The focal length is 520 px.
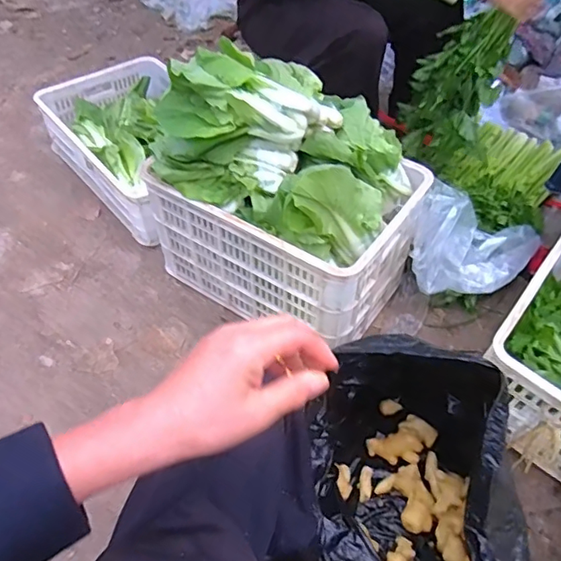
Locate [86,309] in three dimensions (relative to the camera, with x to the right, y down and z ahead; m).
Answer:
(-0.448, 0.068, 1.214)

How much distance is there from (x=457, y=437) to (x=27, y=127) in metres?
1.572

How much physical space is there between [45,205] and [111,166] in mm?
242

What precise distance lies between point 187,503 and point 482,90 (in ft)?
3.895

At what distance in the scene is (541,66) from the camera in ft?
5.599

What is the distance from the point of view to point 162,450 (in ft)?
1.053

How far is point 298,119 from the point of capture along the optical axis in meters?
0.932

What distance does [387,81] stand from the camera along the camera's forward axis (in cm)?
172.8

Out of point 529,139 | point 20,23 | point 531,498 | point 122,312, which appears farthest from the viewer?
point 20,23

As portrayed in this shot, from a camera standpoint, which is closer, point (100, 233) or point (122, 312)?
point (122, 312)

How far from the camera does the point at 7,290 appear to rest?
125.0 centimetres

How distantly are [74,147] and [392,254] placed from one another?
38.65 inches

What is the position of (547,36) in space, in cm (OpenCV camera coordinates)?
(88.1, -80.4, 172.7)

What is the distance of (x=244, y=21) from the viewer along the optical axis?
1365 millimetres

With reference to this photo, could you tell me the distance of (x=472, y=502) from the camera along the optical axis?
71.7cm

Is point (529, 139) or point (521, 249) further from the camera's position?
point (529, 139)

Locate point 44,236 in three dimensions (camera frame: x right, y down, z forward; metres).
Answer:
(-0.615, -0.115, 1.367)

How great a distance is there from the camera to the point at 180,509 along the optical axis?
0.444m

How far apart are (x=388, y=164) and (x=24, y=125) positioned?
4.167 feet

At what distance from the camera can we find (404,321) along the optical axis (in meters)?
1.152

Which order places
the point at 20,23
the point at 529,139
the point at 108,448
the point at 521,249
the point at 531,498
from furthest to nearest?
1. the point at 20,23
2. the point at 529,139
3. the point at 521,249
4. the point at 531,498
5. the point at 108,448

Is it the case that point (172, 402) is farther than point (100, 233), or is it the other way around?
point (100, 233)

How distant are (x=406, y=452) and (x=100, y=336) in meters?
0.686
